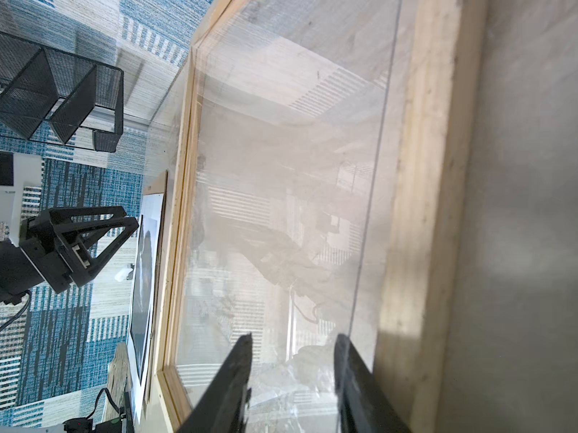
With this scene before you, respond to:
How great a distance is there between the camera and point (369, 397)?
0.065 metres

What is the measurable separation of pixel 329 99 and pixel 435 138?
76 mm

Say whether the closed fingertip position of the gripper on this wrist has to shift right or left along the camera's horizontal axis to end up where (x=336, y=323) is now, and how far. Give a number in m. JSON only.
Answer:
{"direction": "right", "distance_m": 0.023}

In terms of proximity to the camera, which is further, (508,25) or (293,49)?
(293,49)

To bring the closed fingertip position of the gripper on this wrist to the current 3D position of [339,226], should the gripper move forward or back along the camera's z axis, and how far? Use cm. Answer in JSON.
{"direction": "forward", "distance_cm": 2.9}

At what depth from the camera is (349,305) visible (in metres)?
0.115

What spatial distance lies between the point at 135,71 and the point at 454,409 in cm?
71.9

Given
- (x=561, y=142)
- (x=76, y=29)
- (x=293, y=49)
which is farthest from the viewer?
(x=76, y=29)

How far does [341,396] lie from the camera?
86mm

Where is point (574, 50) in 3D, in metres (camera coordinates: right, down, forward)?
(0.076, -0.042, 0.063)

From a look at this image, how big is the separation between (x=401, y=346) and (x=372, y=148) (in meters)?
0.076

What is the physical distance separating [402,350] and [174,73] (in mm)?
639

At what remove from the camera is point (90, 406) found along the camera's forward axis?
0.816 metres

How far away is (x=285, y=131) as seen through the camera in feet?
0.552

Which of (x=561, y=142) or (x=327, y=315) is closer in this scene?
(x=561, y=142)

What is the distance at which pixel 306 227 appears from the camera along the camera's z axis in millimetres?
143

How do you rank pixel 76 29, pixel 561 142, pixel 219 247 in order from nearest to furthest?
1. pixel 561 142
2. pixel 219 247
3. pixel 76 29

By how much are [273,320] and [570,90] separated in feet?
0.534

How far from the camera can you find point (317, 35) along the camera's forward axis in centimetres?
14.8

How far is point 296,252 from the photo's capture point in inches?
5.83

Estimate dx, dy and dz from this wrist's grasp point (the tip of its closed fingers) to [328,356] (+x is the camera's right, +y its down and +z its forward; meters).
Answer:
(0.019, 0.017, 0.028)

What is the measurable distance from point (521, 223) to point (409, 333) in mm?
44

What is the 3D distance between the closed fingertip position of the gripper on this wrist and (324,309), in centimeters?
3.7

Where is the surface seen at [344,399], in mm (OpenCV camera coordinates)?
(19, 59, 83)

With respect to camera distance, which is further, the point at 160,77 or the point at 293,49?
the point at 160,77

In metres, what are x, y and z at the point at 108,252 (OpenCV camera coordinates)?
(-0.221, 0.041, 0.302)

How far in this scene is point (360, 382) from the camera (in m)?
0.070
